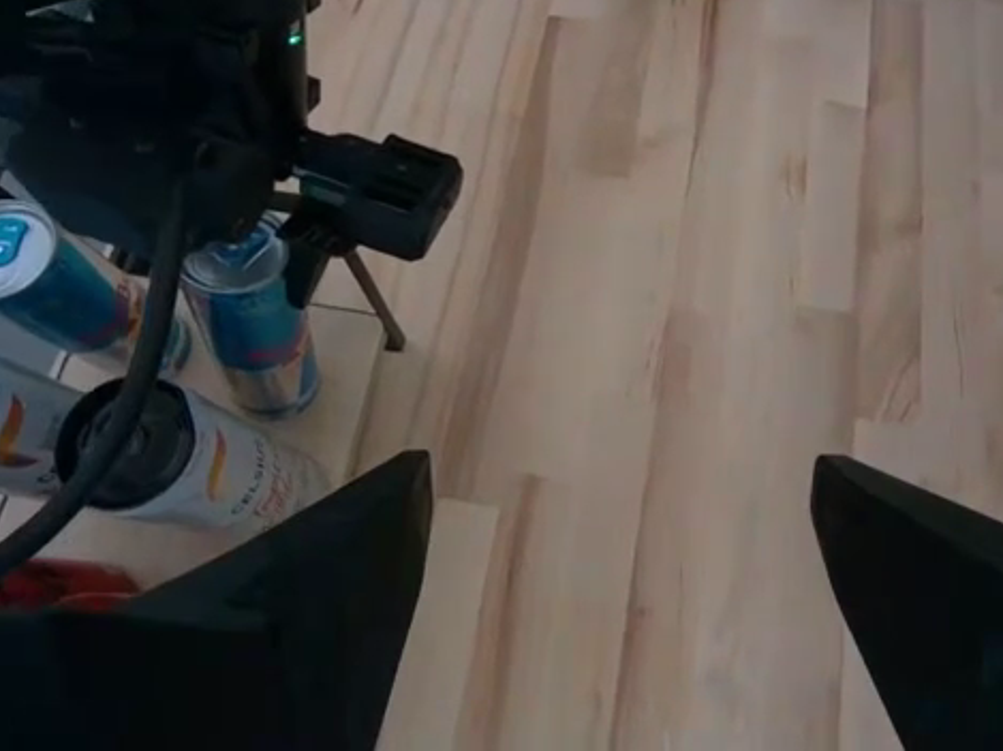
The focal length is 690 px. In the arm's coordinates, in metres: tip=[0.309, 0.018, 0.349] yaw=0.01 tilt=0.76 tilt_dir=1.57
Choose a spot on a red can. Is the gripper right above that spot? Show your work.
Red can: at (43, 580)
Spot straight below the gripper: (591, 628)
Error right in the picture ≈ -0.262 m
Error up in the picture ≈ 0.012 m
Picture right, in the arm's axes = (cos(yaw), sin(yaw)) = (cos(0.01), sin(0.01)) = (1.000, 0.010)
Picture up, in the arm's axes = (-sin(yaw), cos(yaw)) = (-0.010, 1.000)
Move = error right * picture right + error up * picture up = -0.262 * (1.000, 0.010) + 0.012 * (-0.010, 1.000) = (-0.262, 0.009) m
Goal = tip + move = (0.309, 0.018) + (-0.262, 0.009) = (0.047, 0.027) m
Distance to move = sqrt((-0.262)^2 + 0.009^2) = 0.262 m
Lined up (within 0.02 m)? 0.262 >= 0.02, so no
